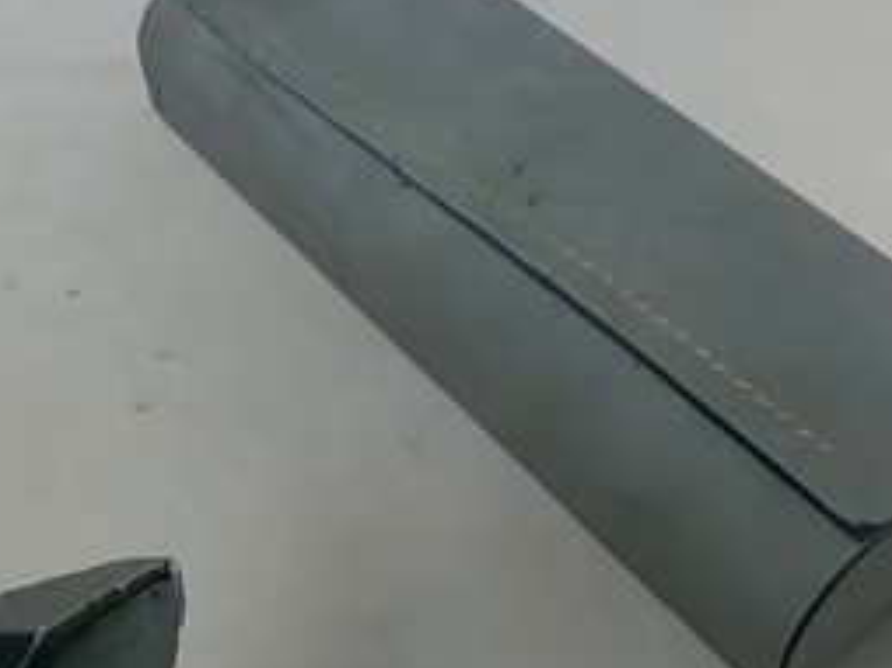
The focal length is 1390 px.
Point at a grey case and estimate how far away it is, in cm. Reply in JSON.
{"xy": [603, 285], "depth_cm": 16.5}
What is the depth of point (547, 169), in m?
0.18
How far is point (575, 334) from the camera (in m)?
0.16
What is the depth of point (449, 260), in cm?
17.5
